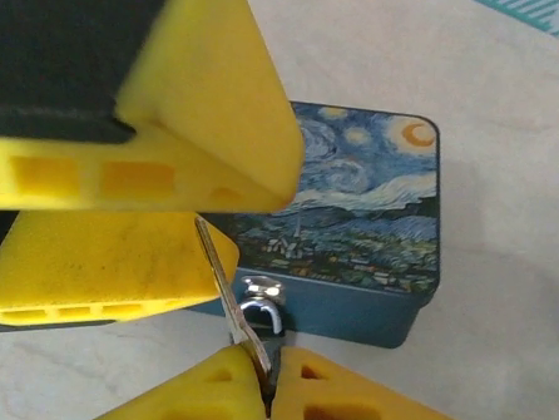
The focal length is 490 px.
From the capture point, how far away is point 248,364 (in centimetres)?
8.5

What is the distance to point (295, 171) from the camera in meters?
0.08

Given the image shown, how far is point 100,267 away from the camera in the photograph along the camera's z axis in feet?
0.40

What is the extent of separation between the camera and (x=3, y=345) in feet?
1.01

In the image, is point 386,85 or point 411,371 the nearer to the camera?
point 411,371

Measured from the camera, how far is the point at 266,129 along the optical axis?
75 mm

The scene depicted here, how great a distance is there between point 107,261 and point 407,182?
200mm

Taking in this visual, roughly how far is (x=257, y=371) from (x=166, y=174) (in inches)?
1.48

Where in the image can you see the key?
(222, 282)

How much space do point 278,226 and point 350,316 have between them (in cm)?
6.4

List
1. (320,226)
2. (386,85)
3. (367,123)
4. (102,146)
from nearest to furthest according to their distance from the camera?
(102,146) → (320,226) → (367,123) → (386,85)

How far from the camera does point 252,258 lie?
25.4cm

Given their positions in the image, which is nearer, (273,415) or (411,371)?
(273,415)

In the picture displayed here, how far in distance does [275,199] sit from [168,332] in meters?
0.26

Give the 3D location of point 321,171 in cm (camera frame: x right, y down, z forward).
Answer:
(2.4, -2.3, 28.8)

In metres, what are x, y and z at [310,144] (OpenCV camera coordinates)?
(0.019, -0.040, 0.301)

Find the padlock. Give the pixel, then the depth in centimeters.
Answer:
(261,316), 28.0 centimeters

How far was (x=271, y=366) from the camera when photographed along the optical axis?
83mm

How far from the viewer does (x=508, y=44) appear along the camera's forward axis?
48.1 centimetres
